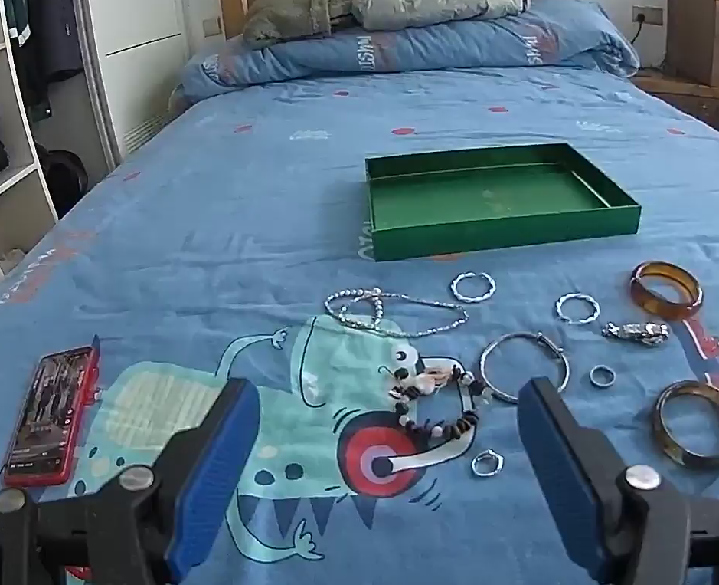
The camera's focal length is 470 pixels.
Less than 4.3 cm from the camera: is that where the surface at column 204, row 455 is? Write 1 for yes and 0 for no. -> 0
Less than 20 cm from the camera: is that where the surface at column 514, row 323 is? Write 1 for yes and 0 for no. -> 0
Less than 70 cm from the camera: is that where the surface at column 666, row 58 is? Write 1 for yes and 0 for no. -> 0
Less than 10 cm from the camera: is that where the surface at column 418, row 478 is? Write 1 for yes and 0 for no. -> 0
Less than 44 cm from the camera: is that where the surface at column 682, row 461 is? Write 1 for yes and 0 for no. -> 1
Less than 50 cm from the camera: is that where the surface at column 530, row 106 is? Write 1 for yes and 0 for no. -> 0
